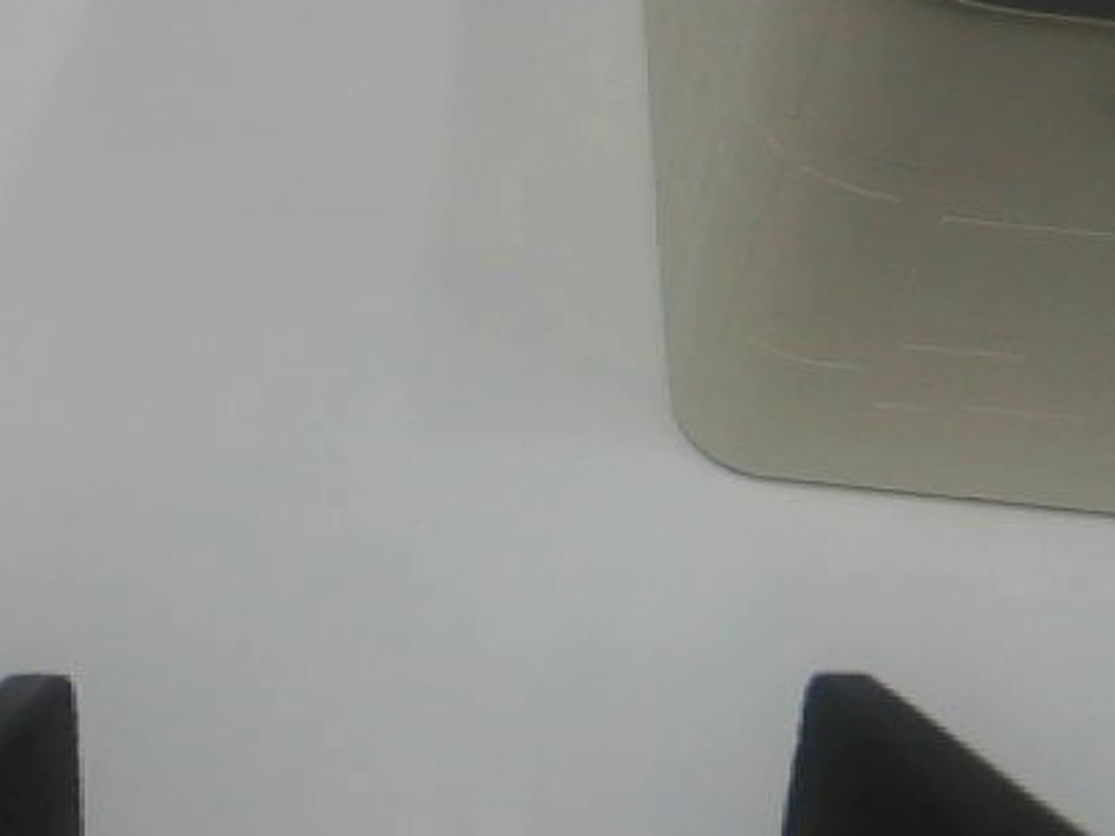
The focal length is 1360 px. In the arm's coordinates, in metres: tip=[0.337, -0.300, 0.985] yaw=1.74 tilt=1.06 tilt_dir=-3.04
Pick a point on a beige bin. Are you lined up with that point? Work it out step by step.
Beige bin: pixel (927, 247)
Going straight down, the gripper lands: below the image
Gap right in the image ≈ 0.152 m
Gap up in the image ≈ 0.215 m
Image right, in the arm's axes = (cos(yaw), sin(yaw)) = (cos(1.74), sin(1.74)) = (-0.168, 0.986)
Image up, in the arm's axes = (-sin(yaw), cos(yaw)) = (-0.986, -0.168)
Move = gap right × image right + gap up × image up = 0.152 × (-0.168, 0.986) + 0.215 × (-0.986, -0.168) = (-0.238, 0.114) m
Target = tip + move = (0.337, -0.300) + (-0.238, 0.114) = (0.099, -0.186) m
Distance to move = √((-0.238)² + 0.114²) = 0.264 m
Lined up (within 0.02 m)? 0.264 ≥ 0.02, so no
